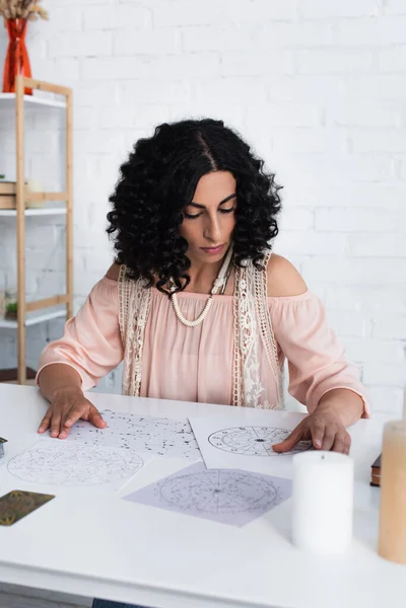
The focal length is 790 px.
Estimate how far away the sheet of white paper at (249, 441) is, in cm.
126.1
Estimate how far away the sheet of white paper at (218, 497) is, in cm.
104.4
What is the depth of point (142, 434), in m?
1.30
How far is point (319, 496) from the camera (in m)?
0.85
